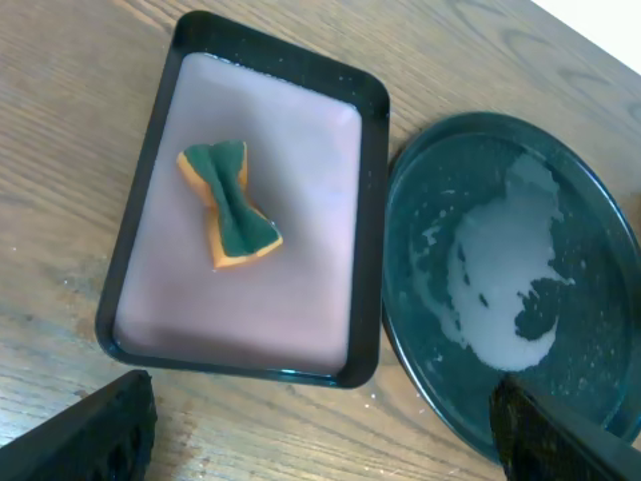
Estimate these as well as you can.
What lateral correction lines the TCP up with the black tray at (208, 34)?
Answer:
left 9.4cm
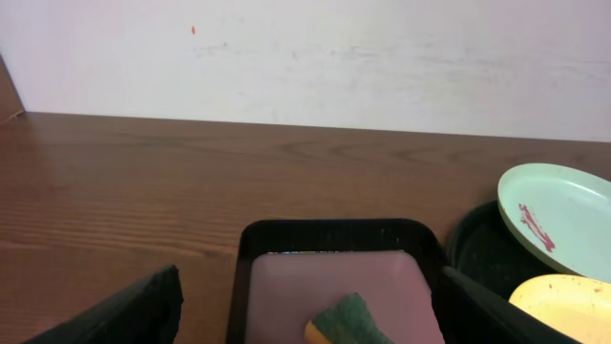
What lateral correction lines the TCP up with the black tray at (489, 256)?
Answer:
right 19.6cm
